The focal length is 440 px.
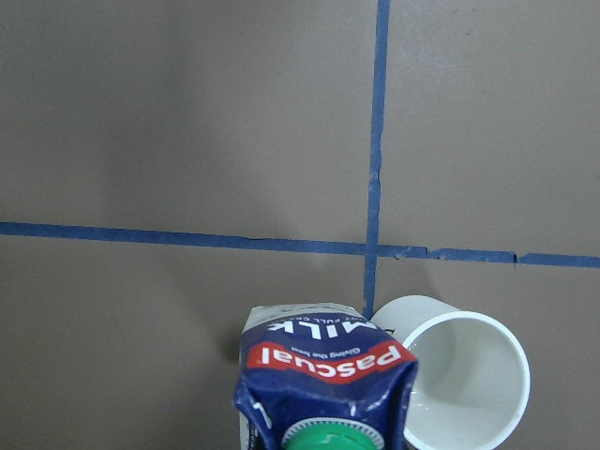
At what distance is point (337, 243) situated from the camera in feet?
1.168

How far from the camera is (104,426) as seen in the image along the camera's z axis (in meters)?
0.338

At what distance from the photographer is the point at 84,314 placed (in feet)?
1.099

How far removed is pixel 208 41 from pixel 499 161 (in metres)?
0.259

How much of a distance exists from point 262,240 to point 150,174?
0.100m

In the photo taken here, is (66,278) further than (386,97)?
No

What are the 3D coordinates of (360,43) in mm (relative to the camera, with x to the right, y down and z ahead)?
(49, -150, 356)

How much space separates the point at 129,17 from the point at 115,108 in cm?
7.1

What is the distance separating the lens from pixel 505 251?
0.373m

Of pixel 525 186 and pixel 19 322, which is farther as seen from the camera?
pixel 525 186

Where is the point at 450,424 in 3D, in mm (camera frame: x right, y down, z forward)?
(108, 141, 312)

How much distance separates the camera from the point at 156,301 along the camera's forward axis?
34.1cm

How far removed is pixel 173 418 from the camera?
34.4 cm

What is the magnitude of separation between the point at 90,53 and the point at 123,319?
205mm

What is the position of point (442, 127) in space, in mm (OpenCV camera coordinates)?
(119, -83, 365)

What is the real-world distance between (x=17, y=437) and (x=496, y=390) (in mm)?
357

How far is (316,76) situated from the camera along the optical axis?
0.352m

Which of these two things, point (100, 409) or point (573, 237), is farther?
point (573, 237)

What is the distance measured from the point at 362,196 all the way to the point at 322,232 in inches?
1.75

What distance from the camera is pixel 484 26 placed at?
0.367m

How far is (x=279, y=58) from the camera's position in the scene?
1.143 ft
